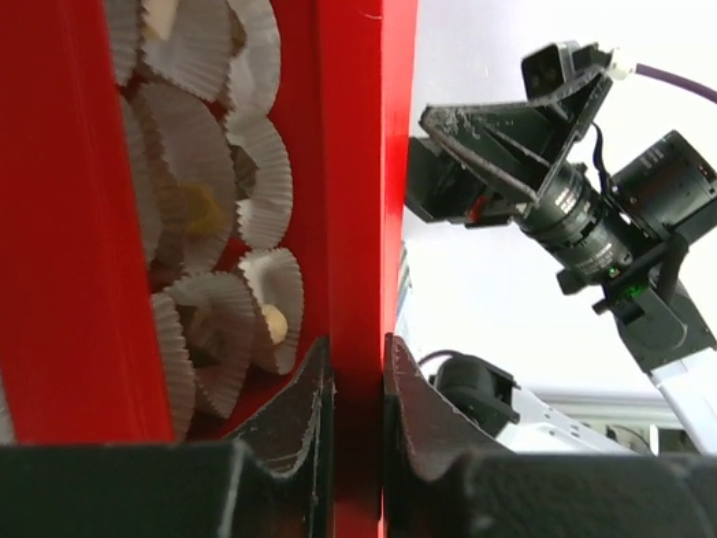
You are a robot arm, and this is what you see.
Prompt: Does the spot at x=515, y=23 appear deeper in the image than the spot at x=431, y=141? True or false?
Response: True.

Prompt: For the spot at x=460, y=248 and the spot at x=650, y=377, how much farther from the camera is the first? Tell me briefly.
Response: About 0.358 m.

Prompt: please estimate depth for the spot at x=37, y=234
Tell me briefly.
Response: Around 0.166 m.

Prompt: Find the depth of the spot at x=405, y=422. Answer in a sentence.
Response: Its depth is about 0.084 m.

Prompt: I want to know how far the spot at x=433, y=436 is from the camera. Answer in a sentence.
Response: It's about 0.078 m away.

Prompt: The spot at x=433, y=436 from the spot at x=515, y=23, distance? Tell me briefly.
Response: Just about 0.624 m.

